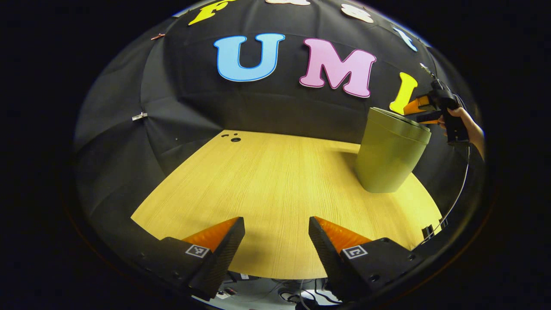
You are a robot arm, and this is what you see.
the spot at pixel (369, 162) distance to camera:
15.7 in
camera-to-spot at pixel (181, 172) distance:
16.8 in
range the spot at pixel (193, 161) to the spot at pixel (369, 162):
26.4 in
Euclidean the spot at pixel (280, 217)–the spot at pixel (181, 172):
15.7 in
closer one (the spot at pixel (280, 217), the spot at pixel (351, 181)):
the spot at pixel (280, 217)
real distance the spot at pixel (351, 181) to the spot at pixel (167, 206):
24.6 in
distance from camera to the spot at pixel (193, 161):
19.6 in
